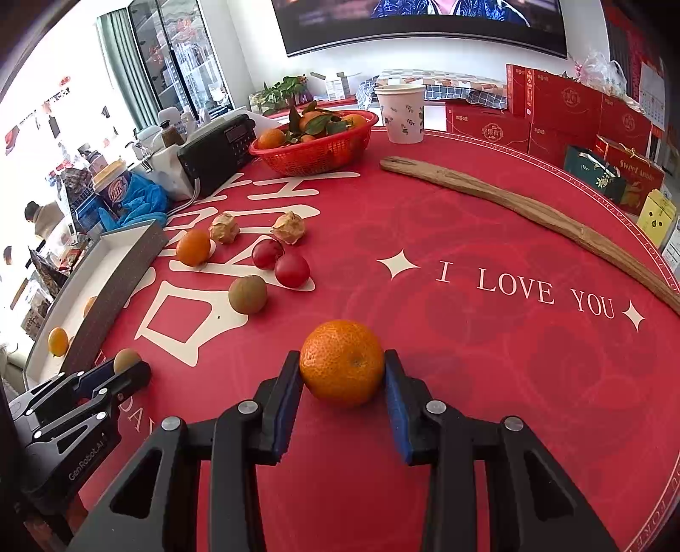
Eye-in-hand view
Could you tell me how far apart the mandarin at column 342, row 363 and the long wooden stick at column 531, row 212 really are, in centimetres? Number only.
19.8
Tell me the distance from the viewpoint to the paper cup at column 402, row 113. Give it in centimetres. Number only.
28.3
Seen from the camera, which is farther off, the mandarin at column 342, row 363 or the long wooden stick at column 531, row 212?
long wooden stick
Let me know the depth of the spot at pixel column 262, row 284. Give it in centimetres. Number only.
16.4
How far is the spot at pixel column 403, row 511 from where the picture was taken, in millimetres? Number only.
81
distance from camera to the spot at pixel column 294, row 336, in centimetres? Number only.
15.2
